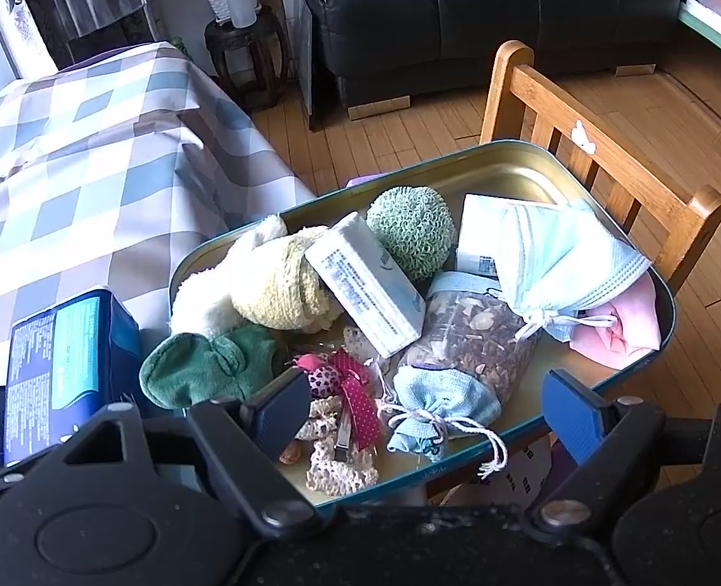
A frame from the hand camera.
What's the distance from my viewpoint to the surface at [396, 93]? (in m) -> Close to 1.053 metres.
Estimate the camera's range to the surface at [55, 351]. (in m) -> The surface at [55, 351] sits about 0.257 metres away.
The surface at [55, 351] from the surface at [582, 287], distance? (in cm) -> About 31.7 centimetres.
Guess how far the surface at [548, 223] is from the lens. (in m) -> The camera is 0.254 metres from the surface at [548, 223].
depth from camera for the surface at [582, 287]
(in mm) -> About 229 millimetres.
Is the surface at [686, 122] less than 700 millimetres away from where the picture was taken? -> nope
